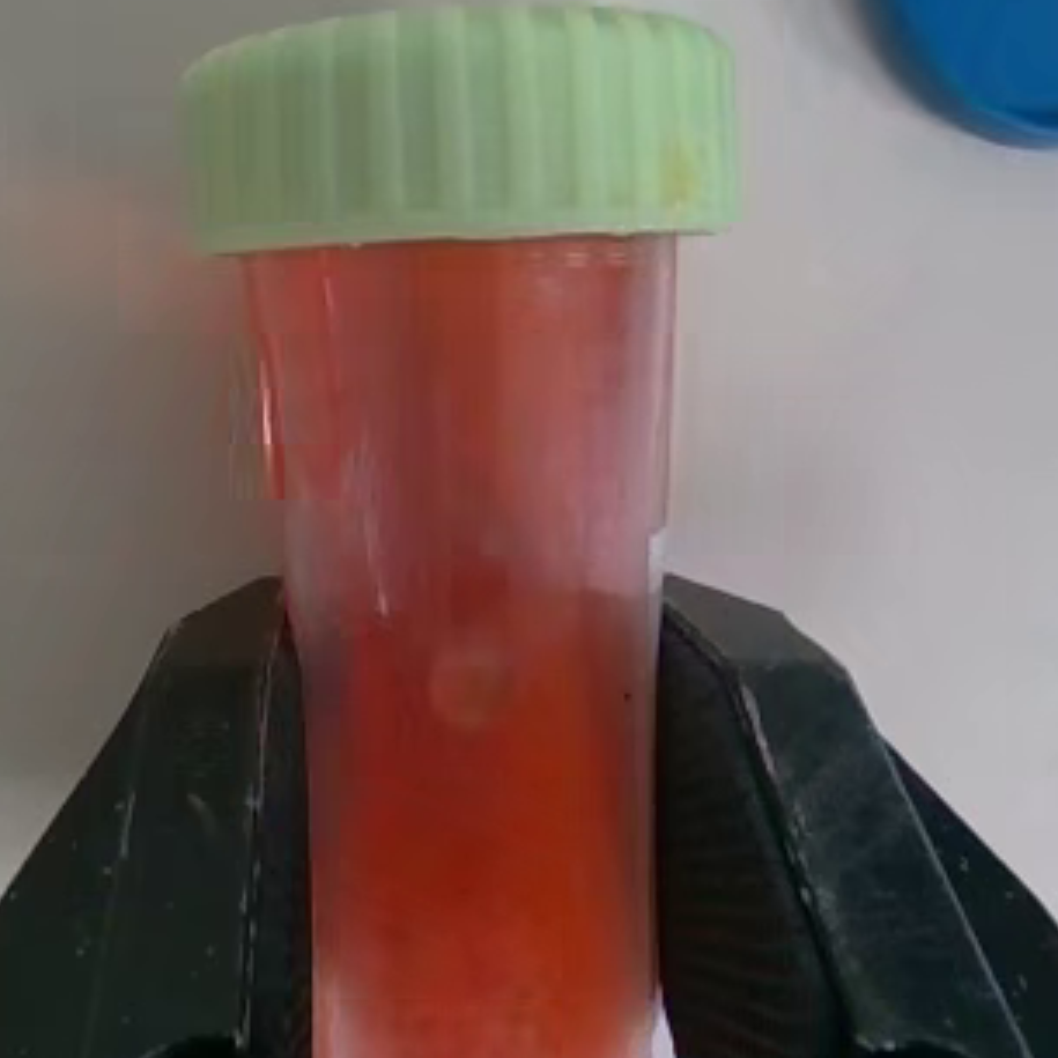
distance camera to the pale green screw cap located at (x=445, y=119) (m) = 0.073
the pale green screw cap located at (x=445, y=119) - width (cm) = 1.2
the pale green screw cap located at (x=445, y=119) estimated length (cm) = 3.2
